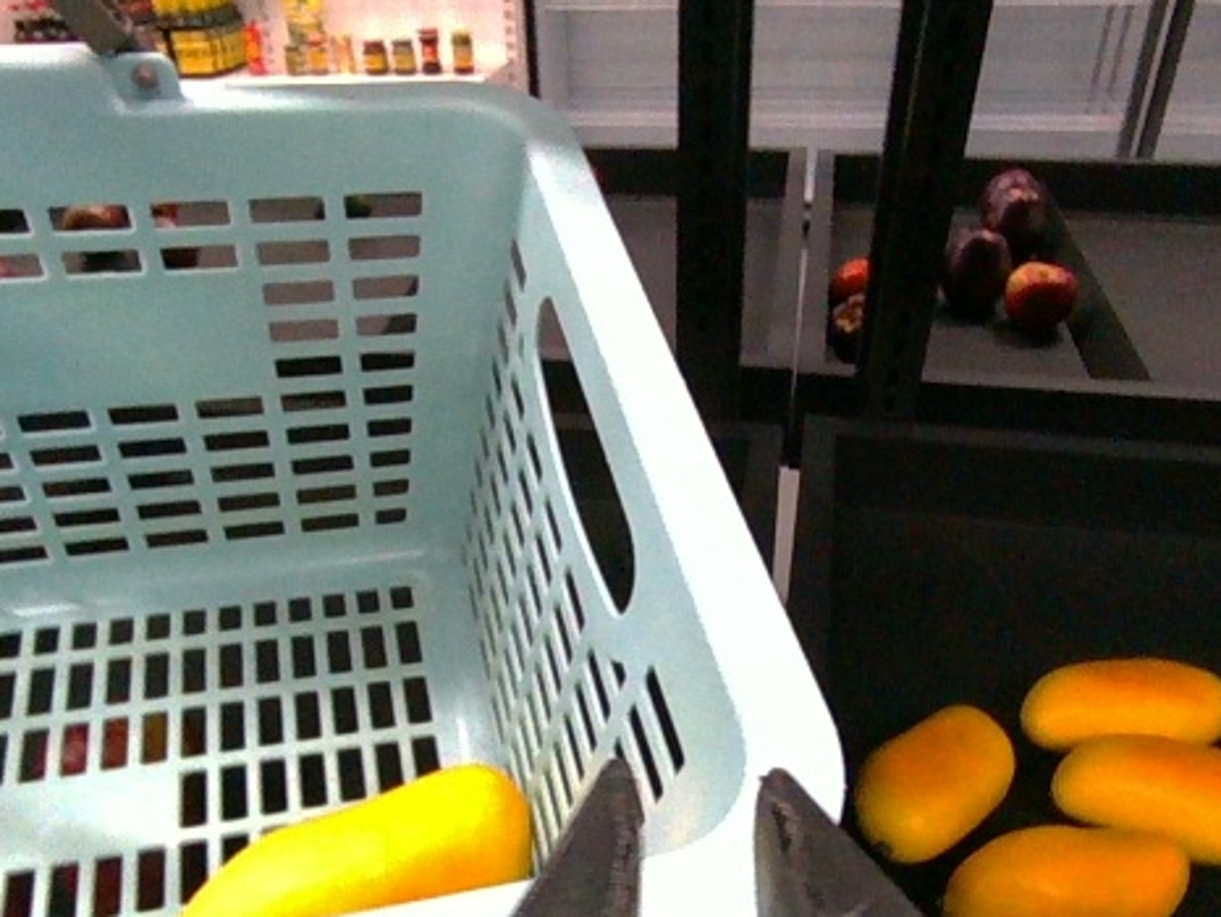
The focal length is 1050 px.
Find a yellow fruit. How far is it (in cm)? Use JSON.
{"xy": [449, 831], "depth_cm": 31.3}
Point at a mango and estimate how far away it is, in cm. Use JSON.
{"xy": [1078, 700], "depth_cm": 61.5}
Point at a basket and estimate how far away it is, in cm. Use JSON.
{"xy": [182, 541], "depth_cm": 41.1}
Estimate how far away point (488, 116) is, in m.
0.326
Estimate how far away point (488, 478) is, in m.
0.381
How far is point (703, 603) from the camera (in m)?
0.199
